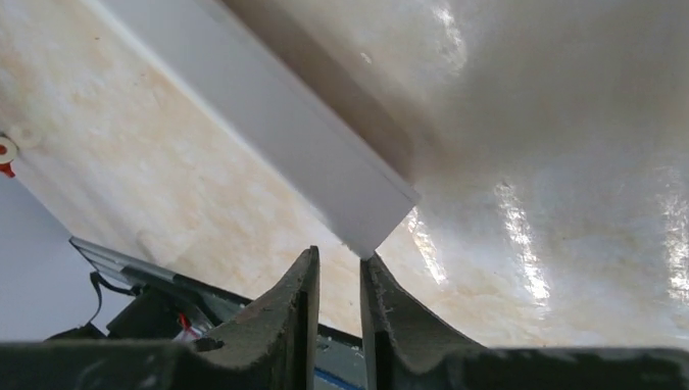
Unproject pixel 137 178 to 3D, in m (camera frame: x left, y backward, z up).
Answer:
(0.142, -0.304, 0.012)

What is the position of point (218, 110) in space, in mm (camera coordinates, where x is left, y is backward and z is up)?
(36, -126, 24)

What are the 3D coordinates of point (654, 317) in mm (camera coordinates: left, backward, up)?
(-87, -120, -34)

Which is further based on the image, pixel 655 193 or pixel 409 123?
pixel 409 123

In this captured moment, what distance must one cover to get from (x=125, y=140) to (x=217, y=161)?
91mm

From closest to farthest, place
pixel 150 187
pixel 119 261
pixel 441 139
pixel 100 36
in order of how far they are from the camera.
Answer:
pixel 441 139 → pixel 100 36 → pixel 150 187 → pixel 119 261

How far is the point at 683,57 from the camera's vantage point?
0.08 m

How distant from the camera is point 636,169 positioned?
0.10 metres

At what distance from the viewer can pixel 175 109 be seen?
0.20m

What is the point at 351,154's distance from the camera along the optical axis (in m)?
0.13

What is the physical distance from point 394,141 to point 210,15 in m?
0.07

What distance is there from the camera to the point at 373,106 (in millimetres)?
130

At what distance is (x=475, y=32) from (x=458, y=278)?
95 millimetres

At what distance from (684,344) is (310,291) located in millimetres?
106

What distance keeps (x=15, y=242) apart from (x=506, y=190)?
2.461 ft

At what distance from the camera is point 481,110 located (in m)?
0.11

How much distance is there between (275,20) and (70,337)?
42.7 centimetres

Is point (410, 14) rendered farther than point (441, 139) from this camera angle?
No

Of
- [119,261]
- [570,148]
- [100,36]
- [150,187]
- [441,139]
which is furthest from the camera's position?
[119,261]

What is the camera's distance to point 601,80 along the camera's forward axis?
0.09m

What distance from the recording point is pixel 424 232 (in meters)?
0.16

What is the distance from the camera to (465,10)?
3.74 inches

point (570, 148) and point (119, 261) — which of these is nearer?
point (570, 148)
